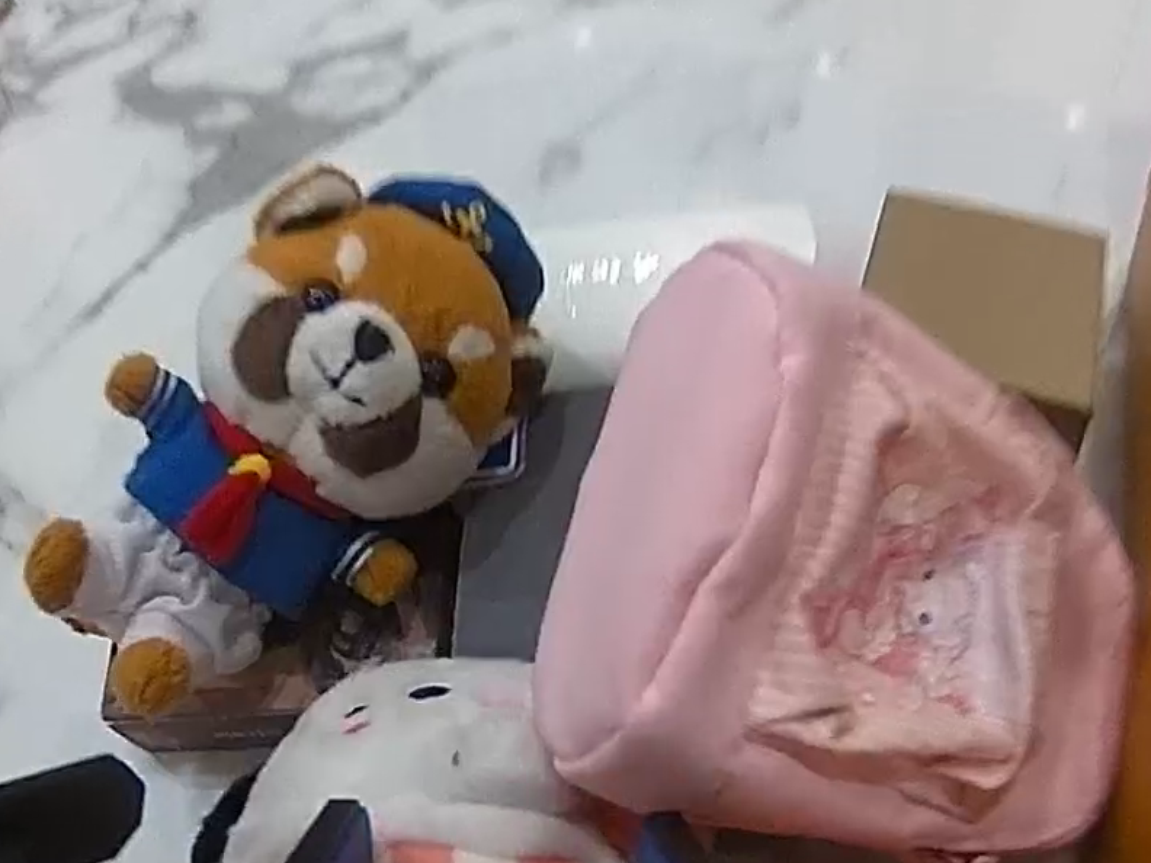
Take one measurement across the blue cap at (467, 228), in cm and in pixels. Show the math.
Physical span: about 4.0 cm
Endpoints: (405, 177), (542, 290)
Span in pixels = sqrt((542 - 405)^2 + (290 - 177)^2) = 178 px
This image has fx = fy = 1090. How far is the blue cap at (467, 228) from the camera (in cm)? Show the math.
Distance from the camera = focal length * physical span / span in pixels = 1090 * 4.0 / 178 = 24.5 cm
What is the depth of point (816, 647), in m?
0.152
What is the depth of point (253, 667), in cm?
23.6
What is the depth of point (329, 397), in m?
0.207
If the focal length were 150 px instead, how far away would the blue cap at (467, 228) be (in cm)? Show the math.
Distance from the camera = focal length * physical span / span in pixels = 150 * 4.0 / 178 = 3.4 cm
